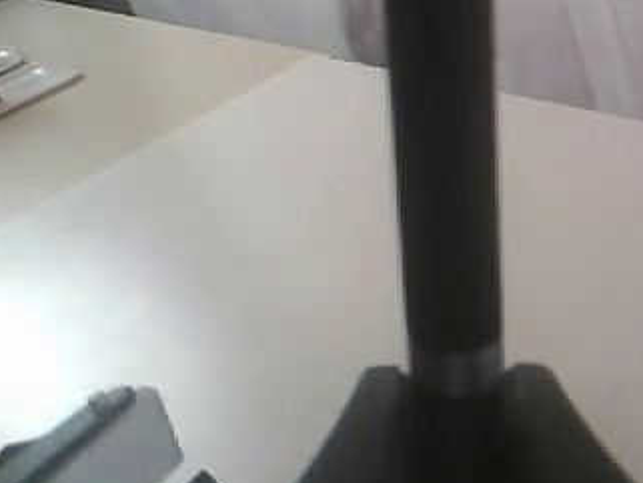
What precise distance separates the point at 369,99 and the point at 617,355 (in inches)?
22.70

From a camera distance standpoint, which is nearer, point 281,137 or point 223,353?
point 223,353

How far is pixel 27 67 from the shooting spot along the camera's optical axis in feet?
5.88

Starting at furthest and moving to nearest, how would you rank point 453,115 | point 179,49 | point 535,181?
point 179,49 > point 535,181 > point 453,115

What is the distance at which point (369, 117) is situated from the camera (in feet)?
3.41

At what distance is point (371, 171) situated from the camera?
91.7 cm

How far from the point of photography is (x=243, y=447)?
0.63m

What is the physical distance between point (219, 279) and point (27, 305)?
0.20 meters

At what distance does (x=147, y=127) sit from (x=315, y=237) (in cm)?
49.6

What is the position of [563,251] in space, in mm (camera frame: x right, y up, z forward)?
(171, -8, 685)

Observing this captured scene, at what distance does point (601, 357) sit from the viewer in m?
0.57

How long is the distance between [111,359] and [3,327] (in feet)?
0.55

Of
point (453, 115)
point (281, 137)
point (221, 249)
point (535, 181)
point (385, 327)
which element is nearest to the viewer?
point (453, 115)

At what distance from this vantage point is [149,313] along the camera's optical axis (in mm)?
827

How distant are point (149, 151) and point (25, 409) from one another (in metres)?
0.48

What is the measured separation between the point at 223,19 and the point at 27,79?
0.35 meters

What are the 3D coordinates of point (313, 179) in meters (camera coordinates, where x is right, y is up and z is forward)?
(-0.008, 0.059, 0.946)

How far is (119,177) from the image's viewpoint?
114.1 centimetres

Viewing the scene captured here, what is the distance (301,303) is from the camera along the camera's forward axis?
2.476 ft

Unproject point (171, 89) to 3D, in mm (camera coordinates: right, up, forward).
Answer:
(-206, 211, 1387)

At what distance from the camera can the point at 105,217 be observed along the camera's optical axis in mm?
1052

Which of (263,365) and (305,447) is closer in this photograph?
(305,447)
